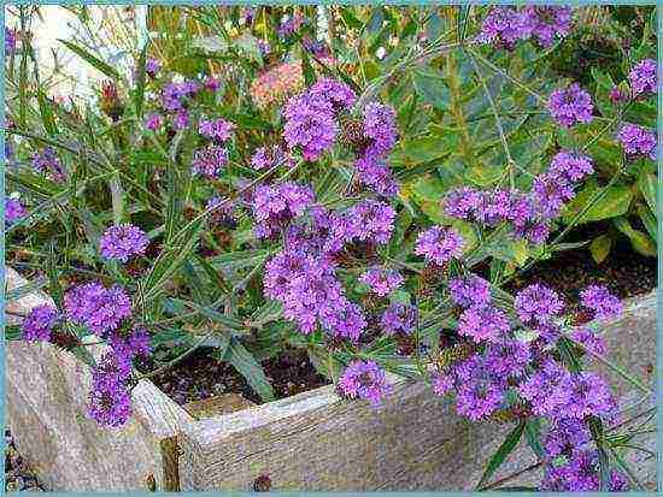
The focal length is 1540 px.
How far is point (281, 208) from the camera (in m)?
1.561
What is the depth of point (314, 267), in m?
1.557
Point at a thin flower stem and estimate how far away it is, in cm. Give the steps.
Position in the image: (497, 122)
Endpoints: (468, 51), (515, 187)
Apparent size = √((515 - 468)² + (187 - 51)²) = 144 px
Real size ≈ 16.2 cm
Depth = focal length · real size / apparent size = 1540 · 16.2 / 144 = 173.2 cm
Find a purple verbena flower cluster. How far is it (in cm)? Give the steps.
Position in the image: (98, 307)
Endpoints: (64, 302), (130, 312)
Apparent size = √((130 - 64)² + (312 - 302)²) = 67 px
Real size ≈ 7.0 cm
Depth = focal length · real size / apparent size = 1540 · 7.0 / 67 = 160.9 cm
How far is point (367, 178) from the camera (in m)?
1.619
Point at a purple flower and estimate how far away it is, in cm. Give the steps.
Position in the image: (310, 125)
Endpoints: (304, 94), (316, 159)
Apparent size = √((316 - 304)² + (159 - 94)²) = 66 px
Real size ≈ 6.8 cm
Depth = focal length · real size / apparent size = 1540 · 6.8 / 66 = 158.7 cm
